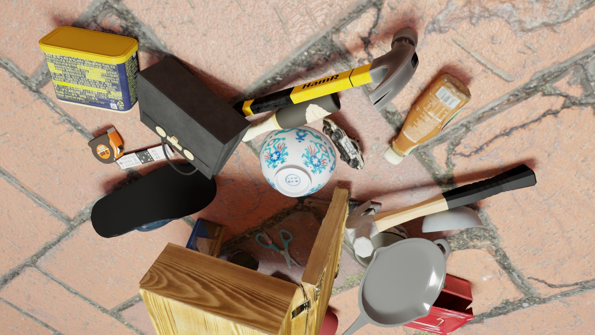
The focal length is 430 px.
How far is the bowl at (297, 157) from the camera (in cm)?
76.8
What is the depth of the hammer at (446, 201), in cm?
75.3
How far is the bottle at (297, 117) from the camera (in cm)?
72.1
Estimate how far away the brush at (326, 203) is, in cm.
84.8
